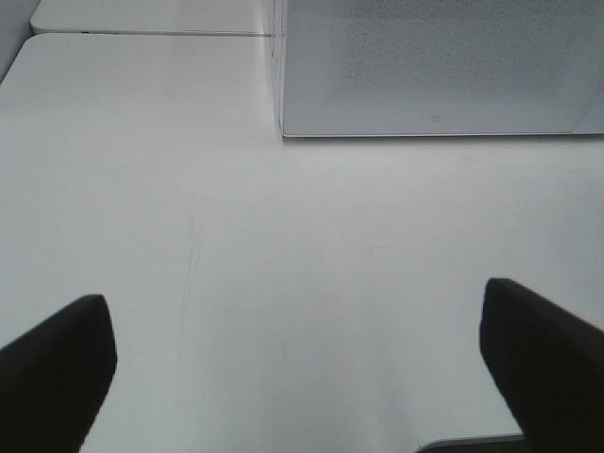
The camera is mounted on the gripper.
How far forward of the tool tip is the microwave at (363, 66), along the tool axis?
16.3 inches.
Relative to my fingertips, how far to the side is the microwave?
Right by 2.9 inches.
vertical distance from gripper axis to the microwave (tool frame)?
Up by 1.4 inches.
